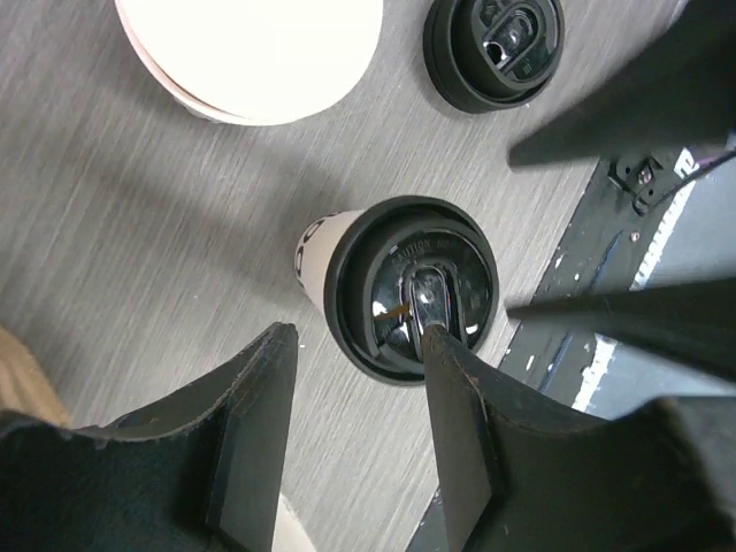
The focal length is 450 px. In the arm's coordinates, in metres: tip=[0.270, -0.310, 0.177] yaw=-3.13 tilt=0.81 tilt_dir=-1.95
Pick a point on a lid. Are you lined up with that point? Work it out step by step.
Lid: at (420, 273)
Where the gripper would land if lowered straight down: (269, 274)
Error right in the image ≈ 0.043 m
Error up in the image ≈ 0.014 m
Image right, in the arm's axes = (cos(yaw), sin(yaw)) = (cos(-3.13), sin(-3.13)) = (-1.000, -0.012)
Image up, in the arm's axes = (-sin(yaw), cos(yaw)) = (0.012, -1.000)
Move = error right × image right + error up × image up = 0.043 × (-1.000, -0.012) + 0.014 × (0.012, -1.000) = (-0.043, -0.015) m
Target = tip + move = (0.270, -0.310) + (-0.043, -0.015) = (0.227, -0.325) m
Length of the move = √((-0.043)² + (-0.015)²) = 0.046 m
Lined up (within 0.02 m)? 0.046 ≥ 0.02, so no
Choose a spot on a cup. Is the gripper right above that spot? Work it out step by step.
Cup: at (392, 269)
Where the gripper would land if lowered straight down: (269, 274)
Error right in the image ≈ 0.029 m
Error up in the image ≈ 0.016 m
Image right, in the arm's axes = (cos(yaw), sin(yaw)) = (cos(-3.13), sin(-3.13)) = (-1.000, -0.012)
Image up, in the arm's axes = (-sin(yaw), cos(yaw)) = (0.012, -1.000)
Move = error right × image right + error up × image up = 0.029 × (-1.000, -0.012) + 0.016 × (0.012, -1.000) = (-0.029, -0.016) m
Target = tip + move = (0.270, -0.310) + (-0.029, -0.016) = (0.241, -0.326) m
Length of the move = √((-0.029)² + (-0.016)²) = 0.033 m
Lined up (within 0.02 m)? 0.033 ≥ 0.02, so no
